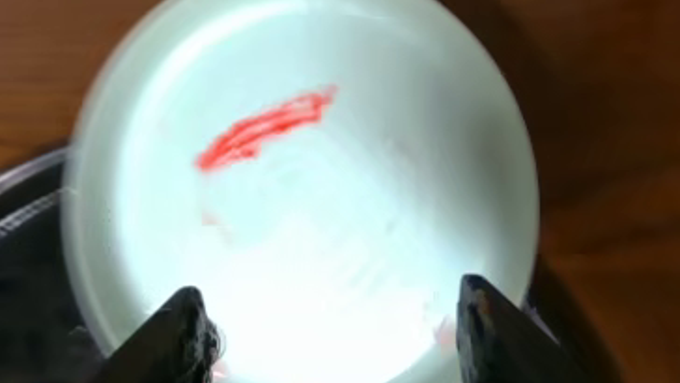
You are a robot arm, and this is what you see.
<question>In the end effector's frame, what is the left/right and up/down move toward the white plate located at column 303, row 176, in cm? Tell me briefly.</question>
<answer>You'd move 0.6 centimetres to the left and 5.7 centimetres down.</answer>
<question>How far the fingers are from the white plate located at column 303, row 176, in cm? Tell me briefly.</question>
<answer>15.4 centimetres.</answer>
